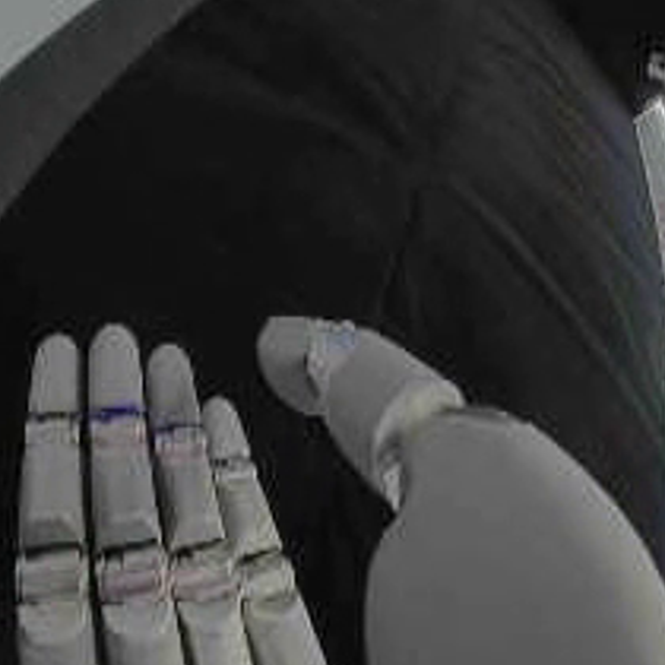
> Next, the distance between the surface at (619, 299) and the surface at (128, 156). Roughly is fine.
1.45 m
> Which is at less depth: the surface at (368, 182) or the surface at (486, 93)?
The surface at (368, 182)
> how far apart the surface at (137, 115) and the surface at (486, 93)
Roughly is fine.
0.94 m
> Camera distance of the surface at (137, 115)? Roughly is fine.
0.64 m
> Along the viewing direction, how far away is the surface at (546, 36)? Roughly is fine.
1.61 m
